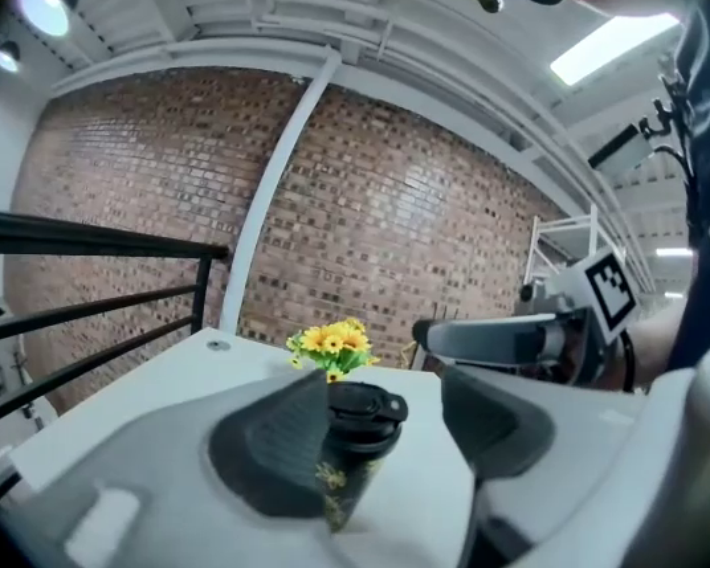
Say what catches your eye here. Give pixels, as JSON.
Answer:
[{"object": "cup", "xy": [354, 446]}]

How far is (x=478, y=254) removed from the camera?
1331 mm

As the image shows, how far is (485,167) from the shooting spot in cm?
127.1

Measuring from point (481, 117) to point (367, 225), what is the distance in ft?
5.49

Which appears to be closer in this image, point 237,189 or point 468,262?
point 237,189

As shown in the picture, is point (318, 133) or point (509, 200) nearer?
point (318, 133)

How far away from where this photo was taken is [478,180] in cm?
127.5

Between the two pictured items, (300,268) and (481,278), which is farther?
(481,278)

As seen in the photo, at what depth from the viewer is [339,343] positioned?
0.40 metres

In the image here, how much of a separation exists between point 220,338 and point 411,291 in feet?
3.57

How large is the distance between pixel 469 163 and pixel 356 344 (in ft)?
5.29

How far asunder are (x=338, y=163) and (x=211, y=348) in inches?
47.18

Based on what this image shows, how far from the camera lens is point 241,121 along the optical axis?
103.9cm

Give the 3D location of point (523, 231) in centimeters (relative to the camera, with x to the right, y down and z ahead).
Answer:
(147.9, -45.3, 136.9)

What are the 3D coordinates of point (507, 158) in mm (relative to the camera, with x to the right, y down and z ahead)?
(1350, -1120, 1284)

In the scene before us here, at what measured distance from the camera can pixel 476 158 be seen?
1255 mm

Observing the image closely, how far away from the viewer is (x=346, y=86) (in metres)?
1.08

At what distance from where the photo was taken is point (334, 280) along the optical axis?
122.8cm
